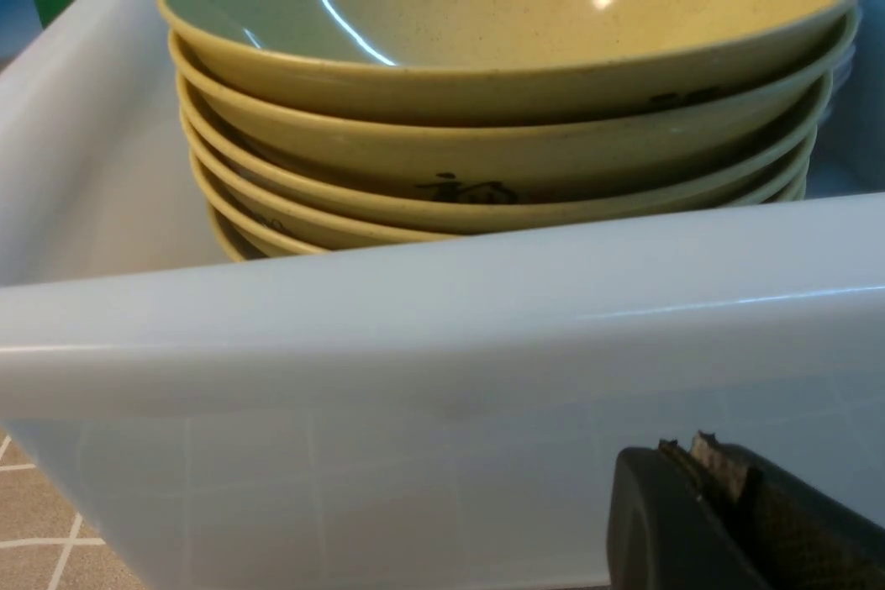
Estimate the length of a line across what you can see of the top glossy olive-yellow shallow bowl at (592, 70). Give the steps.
Physical size ≈ 15.3 cm
Edges: (200, 62), (794, 62)
Size in pixels = 794 − 200 = 594 px
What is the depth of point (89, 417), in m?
0.139
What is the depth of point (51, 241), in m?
0.224
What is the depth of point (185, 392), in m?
0.133
